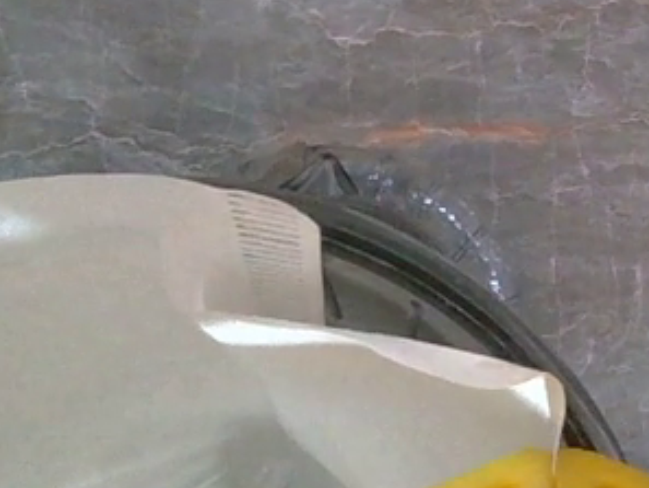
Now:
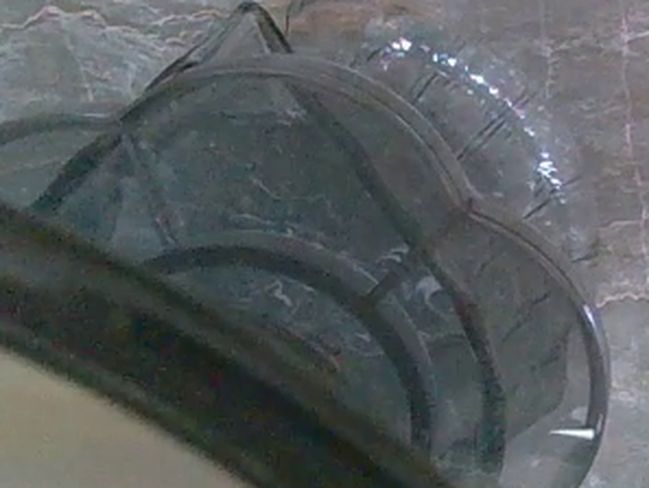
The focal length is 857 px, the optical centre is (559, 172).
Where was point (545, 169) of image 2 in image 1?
[494, 287]
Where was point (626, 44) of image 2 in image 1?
[555, 196]
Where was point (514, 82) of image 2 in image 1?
[472, 219]
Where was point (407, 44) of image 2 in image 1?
[391, 184]
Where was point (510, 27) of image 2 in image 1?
[467, 176]
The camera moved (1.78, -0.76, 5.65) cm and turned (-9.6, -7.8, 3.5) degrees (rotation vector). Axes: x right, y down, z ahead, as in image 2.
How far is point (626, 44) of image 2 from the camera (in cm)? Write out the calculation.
Same point in image 1: (555, 196)
Lens distortion: small
Without the rotation = (555, 196) rotated by (9.6, 7.8, -3.5) degrees = (670, 48)
Shift in x = 670 - 626 = 44 px
Pixels from centre = 670 - 559 = 111 px
Depth = (focal length * move right - pixels from centre * move ahead) / shift = (857 * 1.78 - 111 * 5.65) / 44 = (1525.46 - 627.15) / 44 = 898.31 / 44 = 20.4 cm
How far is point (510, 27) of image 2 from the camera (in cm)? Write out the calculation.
Same point in image 1: (467, 176)
Lens distortion: small
Without the rotation = (467, 176) rotated by (9.6, 7.8, -3.5) degrees = (580, 33)
Shift in x = 580 - 510 = 70 px
Pixels from centre = 580 - 559 = 21 px
Depth = (focal length * move right - pixels from centre * move ahead) / shift = (857 * 1.78 - 21 * 5.65) / 70 = (1525.46 - 118.65) / 70 = 1406.81 / 70 = 20.1 cm
